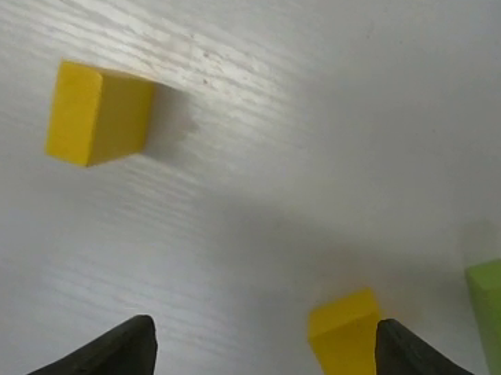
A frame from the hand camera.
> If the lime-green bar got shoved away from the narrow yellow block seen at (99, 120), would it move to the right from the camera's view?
yes
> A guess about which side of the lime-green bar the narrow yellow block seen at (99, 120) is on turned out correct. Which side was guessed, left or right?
left
